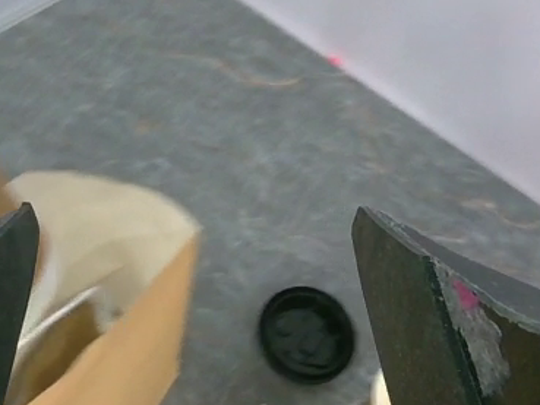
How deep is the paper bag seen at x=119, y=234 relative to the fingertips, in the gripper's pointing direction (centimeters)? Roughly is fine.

9 centimeters

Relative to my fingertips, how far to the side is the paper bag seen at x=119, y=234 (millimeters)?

45 millimeters to the left

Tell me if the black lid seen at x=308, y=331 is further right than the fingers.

yes

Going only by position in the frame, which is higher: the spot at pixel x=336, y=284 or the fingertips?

the fingertips

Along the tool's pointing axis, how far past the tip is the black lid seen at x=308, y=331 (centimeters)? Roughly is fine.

14 centimeters

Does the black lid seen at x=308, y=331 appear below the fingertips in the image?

yes

